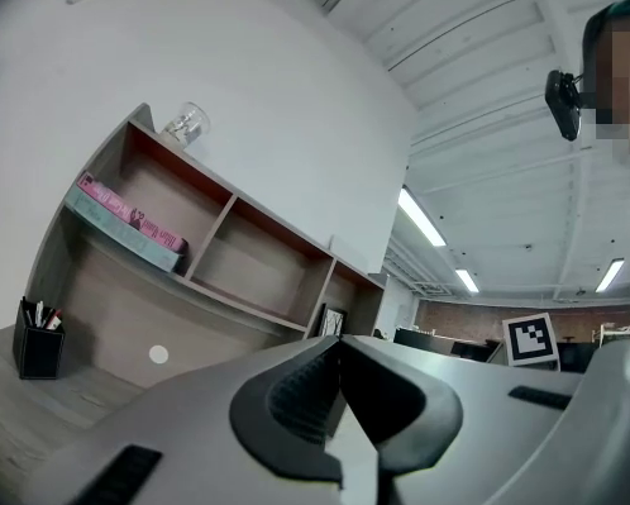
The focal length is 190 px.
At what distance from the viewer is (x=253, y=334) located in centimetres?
51.0

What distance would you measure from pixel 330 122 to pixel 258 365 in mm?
867

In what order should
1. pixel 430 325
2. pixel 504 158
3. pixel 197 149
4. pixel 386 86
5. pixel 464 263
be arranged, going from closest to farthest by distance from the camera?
pixel 197 149 → pixel 386 86 → pixel 504 158 → pixel 464 263 → pixel 430 325

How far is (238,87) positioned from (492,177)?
227.0cm

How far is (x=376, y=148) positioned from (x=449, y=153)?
1.246 m

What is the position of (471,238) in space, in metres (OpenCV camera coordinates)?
(2.390, -0.200, 2.373)

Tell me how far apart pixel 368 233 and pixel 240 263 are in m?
0.517

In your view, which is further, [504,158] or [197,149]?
[504,158]

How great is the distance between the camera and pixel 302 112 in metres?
0.631

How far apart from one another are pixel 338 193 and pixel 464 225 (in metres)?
2.541

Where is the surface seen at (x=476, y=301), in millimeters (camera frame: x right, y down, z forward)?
(4093, 1326, 3844)

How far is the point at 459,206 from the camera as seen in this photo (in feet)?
6.496

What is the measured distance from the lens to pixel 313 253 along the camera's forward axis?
0.555 metres

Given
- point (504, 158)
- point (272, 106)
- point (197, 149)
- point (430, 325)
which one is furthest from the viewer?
point (430, 325)

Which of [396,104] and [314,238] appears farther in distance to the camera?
[396,104]

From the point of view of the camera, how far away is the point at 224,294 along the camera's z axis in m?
0.420

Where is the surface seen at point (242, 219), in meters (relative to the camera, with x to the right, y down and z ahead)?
(-0.202, -0.090, 0.514)

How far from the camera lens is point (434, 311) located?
15.833ft

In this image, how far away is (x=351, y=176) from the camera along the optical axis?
2.437 ft

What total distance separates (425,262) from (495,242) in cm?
158.1

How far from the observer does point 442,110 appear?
114.4 centimetres

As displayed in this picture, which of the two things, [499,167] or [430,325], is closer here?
[499,167]

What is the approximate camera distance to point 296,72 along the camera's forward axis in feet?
2.025
